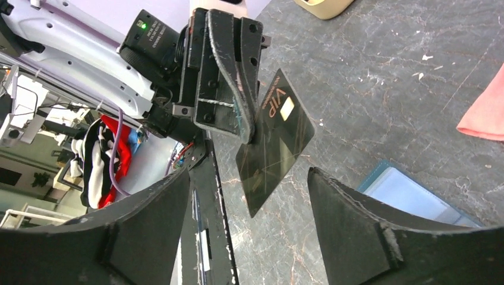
1. Where does the salmon-pink cloth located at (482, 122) sit laterally compared with the fingertips? Roughly is fine.
0.20 m to the right
2. If the gripper were to line up with the dark card, would it shift left or right?
right
